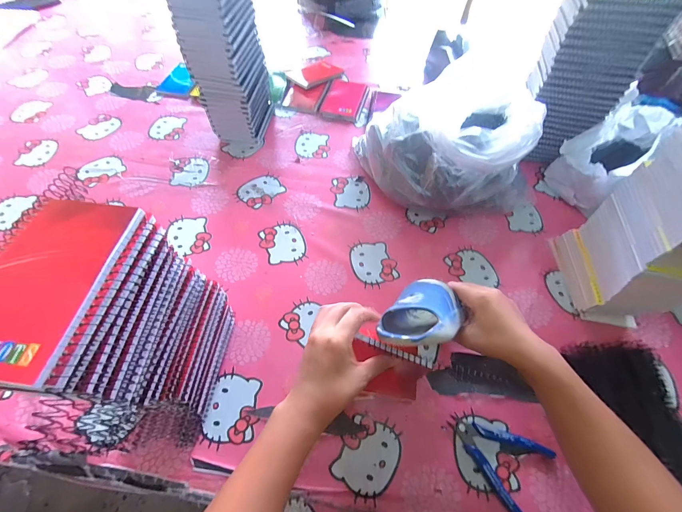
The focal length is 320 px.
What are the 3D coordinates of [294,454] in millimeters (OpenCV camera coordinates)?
(-40, 172, 275)

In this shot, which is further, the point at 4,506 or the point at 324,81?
the point at 4,506

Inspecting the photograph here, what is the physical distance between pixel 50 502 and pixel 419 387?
1374 mm

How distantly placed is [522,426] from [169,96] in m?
0.937

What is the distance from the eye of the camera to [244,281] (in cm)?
50.2

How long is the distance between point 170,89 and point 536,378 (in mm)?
922

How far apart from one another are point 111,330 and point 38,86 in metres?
0.920

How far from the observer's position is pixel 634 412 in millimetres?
395

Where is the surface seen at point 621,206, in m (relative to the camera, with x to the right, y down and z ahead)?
(0.382, -0.068, 0.430)

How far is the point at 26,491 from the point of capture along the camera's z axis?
1028 millimetres

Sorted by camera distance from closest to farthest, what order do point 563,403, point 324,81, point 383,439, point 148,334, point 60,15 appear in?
point 148,334 → point 563,403 → point 383,439 → point 324,81 → point 60,15

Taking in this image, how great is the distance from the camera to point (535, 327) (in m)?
0.472

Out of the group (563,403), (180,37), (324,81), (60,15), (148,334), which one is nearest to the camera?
(148,334)

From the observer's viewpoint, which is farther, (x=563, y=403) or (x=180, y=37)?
(x=180, y=37)

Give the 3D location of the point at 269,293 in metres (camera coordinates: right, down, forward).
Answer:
(-0.111, 0.059, 0.493)

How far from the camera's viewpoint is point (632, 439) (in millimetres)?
291

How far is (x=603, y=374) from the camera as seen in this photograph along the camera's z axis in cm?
42.3

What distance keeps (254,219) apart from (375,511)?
1.495 ft

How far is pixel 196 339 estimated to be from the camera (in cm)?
35.0

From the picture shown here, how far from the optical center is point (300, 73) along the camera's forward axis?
800 mm

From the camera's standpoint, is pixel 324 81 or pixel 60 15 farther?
pixel 60 15

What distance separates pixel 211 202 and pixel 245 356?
29.9cm

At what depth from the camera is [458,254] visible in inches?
21.22
